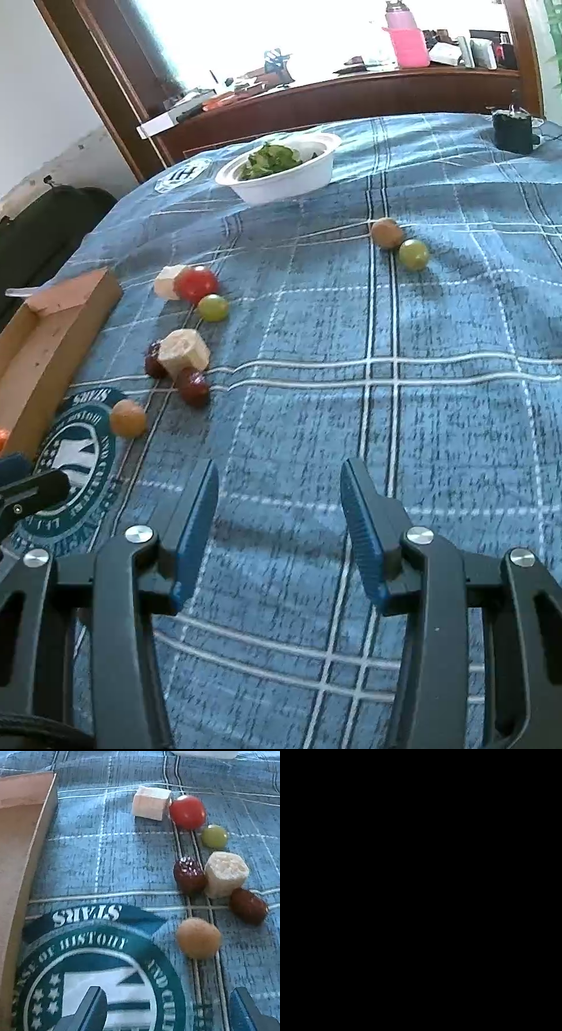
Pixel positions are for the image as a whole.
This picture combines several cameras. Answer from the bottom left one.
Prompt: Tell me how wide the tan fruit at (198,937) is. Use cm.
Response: 2.8

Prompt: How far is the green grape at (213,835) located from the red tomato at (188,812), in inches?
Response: 1.2

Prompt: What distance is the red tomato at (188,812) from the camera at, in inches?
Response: 8.7

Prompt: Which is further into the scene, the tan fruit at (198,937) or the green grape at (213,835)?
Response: green grape

